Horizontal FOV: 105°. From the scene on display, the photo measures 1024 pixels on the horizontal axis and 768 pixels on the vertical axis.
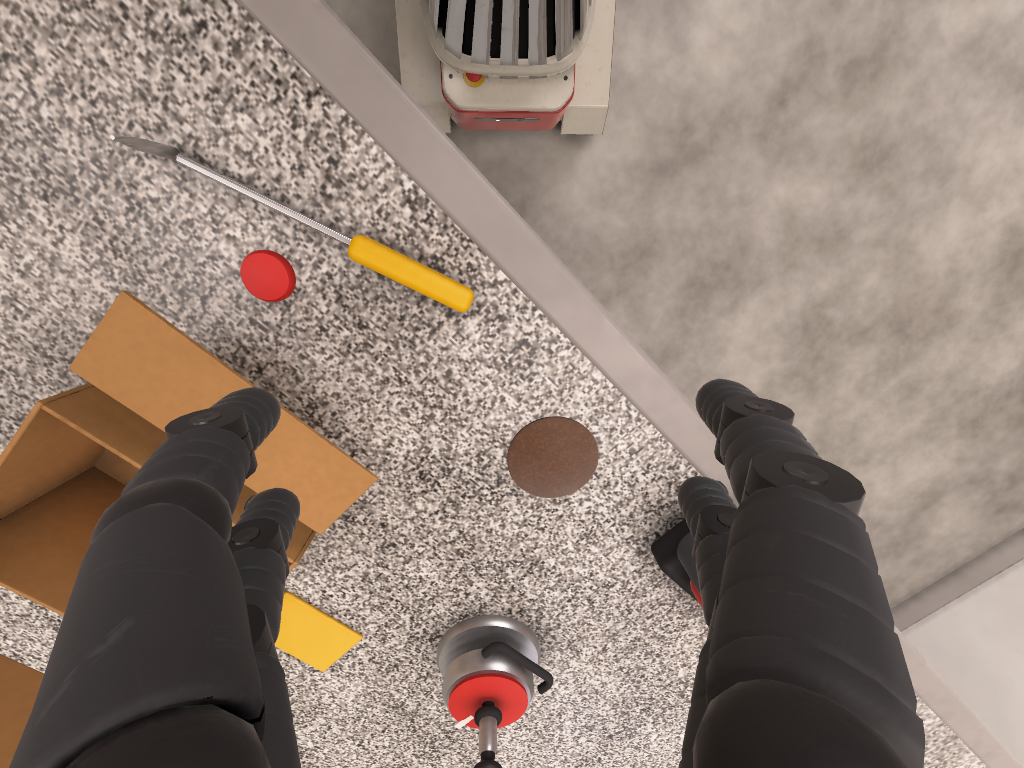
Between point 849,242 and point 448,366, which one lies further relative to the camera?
point 849,242

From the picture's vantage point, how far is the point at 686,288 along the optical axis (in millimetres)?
1221

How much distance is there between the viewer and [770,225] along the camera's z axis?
1.169 meters

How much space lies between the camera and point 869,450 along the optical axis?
1.454 metres

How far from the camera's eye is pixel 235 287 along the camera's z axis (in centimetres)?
28.7

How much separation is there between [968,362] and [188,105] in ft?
6.809

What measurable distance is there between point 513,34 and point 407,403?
778 millimetres

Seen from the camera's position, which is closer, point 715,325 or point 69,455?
point 69,455

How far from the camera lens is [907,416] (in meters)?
1.412

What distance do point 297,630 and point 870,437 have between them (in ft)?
6.018

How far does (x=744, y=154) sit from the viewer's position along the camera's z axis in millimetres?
1101

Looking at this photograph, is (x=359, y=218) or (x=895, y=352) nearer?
(x=359, y=218)

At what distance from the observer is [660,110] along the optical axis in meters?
1.056

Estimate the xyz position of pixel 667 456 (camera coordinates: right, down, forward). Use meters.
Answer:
(0.138, 0.064, 0.352)

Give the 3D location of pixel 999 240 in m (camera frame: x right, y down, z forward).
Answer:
(1.491, -0.439, 1.214)

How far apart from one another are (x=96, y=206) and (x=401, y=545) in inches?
13.33

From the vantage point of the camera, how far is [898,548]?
5.328 feet

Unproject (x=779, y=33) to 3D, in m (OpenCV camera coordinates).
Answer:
(0.680, -0.892, 1.010)

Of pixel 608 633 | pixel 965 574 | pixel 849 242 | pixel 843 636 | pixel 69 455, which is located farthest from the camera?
pixel 965 574

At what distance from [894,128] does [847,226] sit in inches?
10.18

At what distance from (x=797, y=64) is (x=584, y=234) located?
0.676 meters

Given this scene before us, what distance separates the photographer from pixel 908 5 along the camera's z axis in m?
1.002

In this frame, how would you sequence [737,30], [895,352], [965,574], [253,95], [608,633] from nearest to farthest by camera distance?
[253,95], [608,633], [737,30], [895,352], [965,574]
